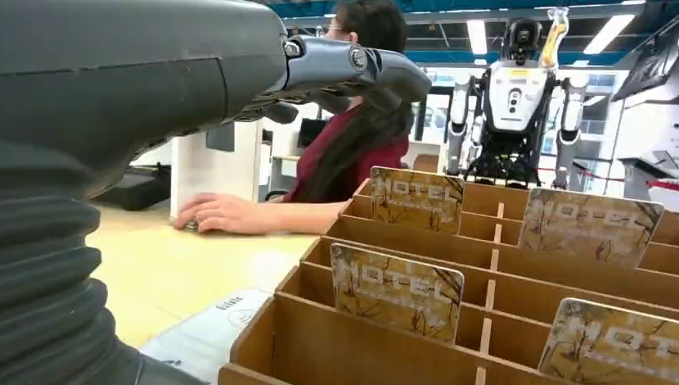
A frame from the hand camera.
Which of these two is further from the camera: the surface at (x=468, y=373), the surface at (x=317, y=366)? Answer: The surface at (x=317, y=366).
Which of these two is further from the camera: the surface at (x=378, y=368), the surface at (x=251, y=130)? Answer: The surface at (x=251, y=130).
Which of these two is further from the camera: the surface at (x=467, y=373), the surface at (x=478, y=270)? Answer: The surface at (x=478, y=270).
The surface at (x=273, y=330) is how far from the camera? Answer: 7.0 inches.
The surface at (x=251, y=130) and the surface at (x=467, y=373): distance? Answer: 24.2 inches.
Measure the straight-line distance from the surface at (x=378, y=368) to the surface at (x=468, y=373). Answer: 1.5 inches.
